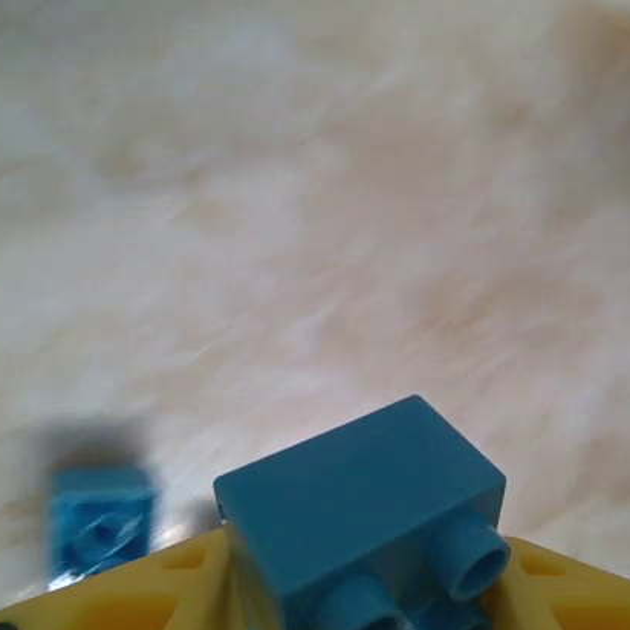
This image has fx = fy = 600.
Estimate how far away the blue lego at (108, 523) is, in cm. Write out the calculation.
Actual size: about 2.9 cm
Endpoints: (49, 526), (151, 522)
Size in pixels = sqrt((151 - 49)^2 + (526 - 522)^2) = 102 px
Depth = focal length * actual size / size in pixels = 600 * 2.9 / 102 = 17.1 cm
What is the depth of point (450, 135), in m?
0.231
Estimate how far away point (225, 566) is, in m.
0.079
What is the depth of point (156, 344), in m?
0.202
